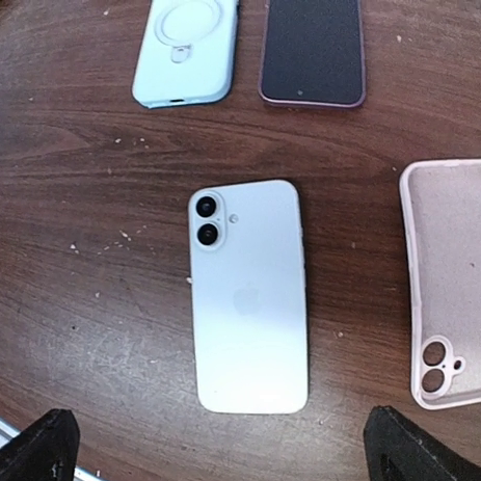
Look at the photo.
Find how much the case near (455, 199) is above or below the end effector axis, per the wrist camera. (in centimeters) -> 4.0 centimeters up
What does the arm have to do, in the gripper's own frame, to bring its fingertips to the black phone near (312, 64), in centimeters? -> 6.4 centimeters right; 11.5 centimeters up; 18.1 centimeters forward
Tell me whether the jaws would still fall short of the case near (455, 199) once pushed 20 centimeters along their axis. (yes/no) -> no
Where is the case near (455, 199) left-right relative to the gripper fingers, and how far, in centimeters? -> 14.8 centimeters right
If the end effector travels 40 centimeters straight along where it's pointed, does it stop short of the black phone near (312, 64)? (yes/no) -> no
